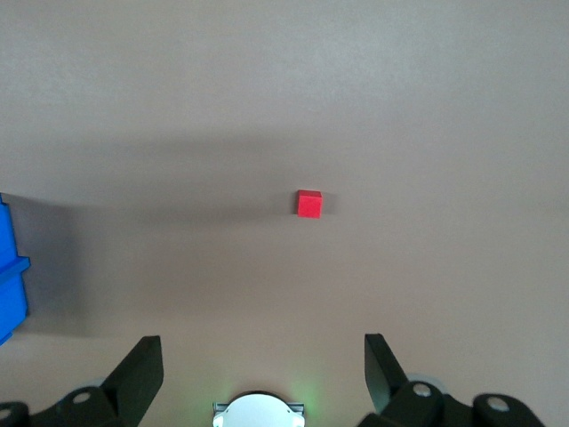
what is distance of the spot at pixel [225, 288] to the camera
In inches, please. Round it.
24 in
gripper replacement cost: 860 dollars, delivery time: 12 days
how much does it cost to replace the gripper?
replacing the gripper costs 860 dollars.
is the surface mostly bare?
yes, most of the surface is empty.
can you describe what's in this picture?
a small red cube sits on a plain beige surface, with part of a blue object at the left edge and a robot gripper's black fingers at the bottom.
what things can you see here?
red cube, blue plastic object, black gripper fingers, white rounded part
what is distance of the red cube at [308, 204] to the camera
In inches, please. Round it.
21 in
